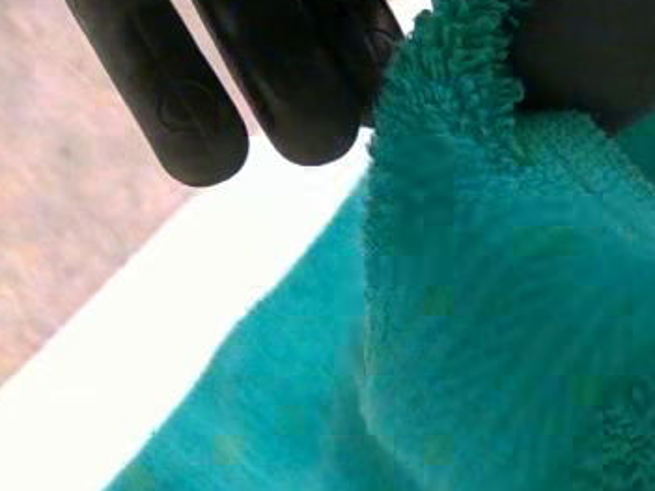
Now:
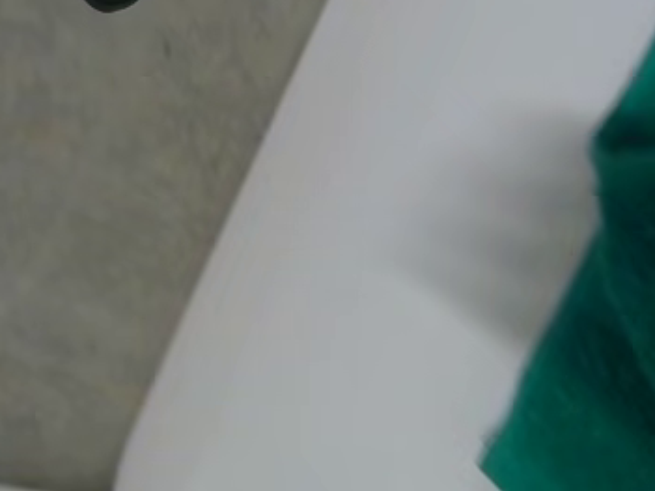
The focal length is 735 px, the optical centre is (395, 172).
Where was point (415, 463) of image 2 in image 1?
out of view
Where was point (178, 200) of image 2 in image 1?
[18, 298]
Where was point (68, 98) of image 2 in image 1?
out of view
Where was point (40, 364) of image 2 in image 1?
out of view
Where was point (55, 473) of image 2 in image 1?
out of view
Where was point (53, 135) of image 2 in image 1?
out of view
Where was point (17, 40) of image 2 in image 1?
out of view
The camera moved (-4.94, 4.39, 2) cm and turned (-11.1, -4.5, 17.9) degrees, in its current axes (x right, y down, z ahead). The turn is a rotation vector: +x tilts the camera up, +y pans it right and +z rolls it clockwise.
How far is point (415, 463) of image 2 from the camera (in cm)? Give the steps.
In image 1: out of view, so can't triangulate
Depth ≈ 29.0 cm
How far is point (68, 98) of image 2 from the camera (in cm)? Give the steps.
In image 1: out of view, so can't triangulate
Depth ≈ 54.9 cm
